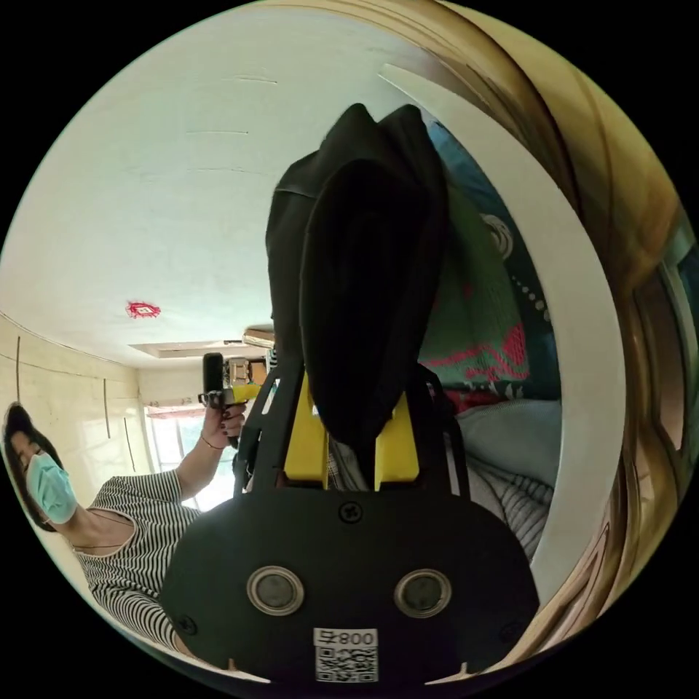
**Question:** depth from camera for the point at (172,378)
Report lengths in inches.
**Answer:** 114.4 inches.

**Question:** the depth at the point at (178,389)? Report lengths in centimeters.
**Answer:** 294.9 centimeters.

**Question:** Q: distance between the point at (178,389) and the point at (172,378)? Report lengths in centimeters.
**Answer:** 23.3 centimeters.

